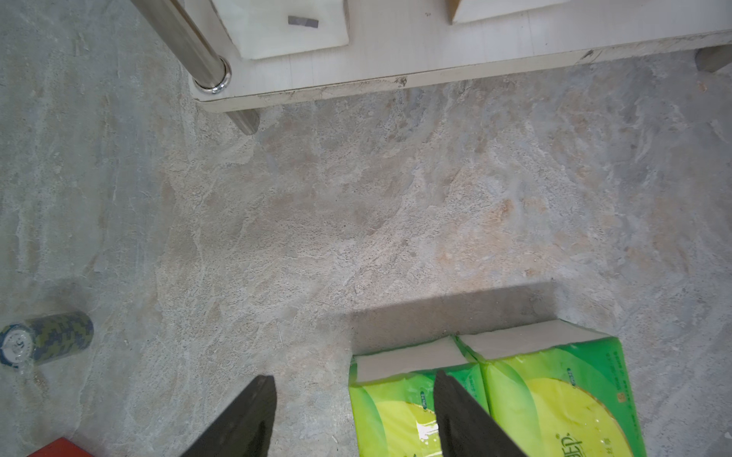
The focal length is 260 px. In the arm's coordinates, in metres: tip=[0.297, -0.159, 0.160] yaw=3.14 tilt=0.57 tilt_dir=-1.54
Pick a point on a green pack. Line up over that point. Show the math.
Green pack: at (392, 376)
Spot straight below the gripper: (360, 313)
Offset right in the picture ≈ 0.024 m
Offset up in the picture ≈ -0.032 m
Picture right, in the arm's axes = (cos(yaw), sin(yaw)) = (cos(3.14), sin(3.14)) = (-1.000, 0.002)
Picture up, in the arm's axes = (-sin(yaw), cos(yaw)) = (-0.002, -1.000)
Move = offset right × picture right + offset up × picture up = 0.024 × (-1.000, 0.002) + (-0.032) × (-0.002, -1.000) = (-0.024, 0.032) m
Target = tip + move = (0.297, -0.159) + (-0.024, 0.032) = (0.273, -0.127) m
Distance to move = √((-0.024)² + 0.032²) = 0.040 m
Lined up already (within 0.02 m)? 0.040 ≥ 0.02, so no
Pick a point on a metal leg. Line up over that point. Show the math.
Metal leg: at (209, 70)
Spot straight below the gripper: (360, 313)
Offset right in the picture ≈ -0.104 m
Offset up in the picture ≈ 0.173 m
Picture right, in the arm's axes = (cos(yaw), sin(yaw)) = (cos(3.14), sin(3.14)) = (-1.000, 0.002)
Picture up, in the arm's axes = (-sin(yaw), cos(yaw)) = (-0.002, -1.000)
Move = offset right × picture right + offset up × picture up = -0.104 × (-1.000, 0.002) + 0.173 × (-0.002, -1.000) = (0.104, -0.173) m
Target = tip + move = (0.297, -0.159) + (0.104, -0.173) = (0.401, -0.332) m
Distance to move = √(0.104² + (-0.173)²) = 0.202 m
Lined up already (within 0.02 m)? 0.202 ≥ 0.02, so no
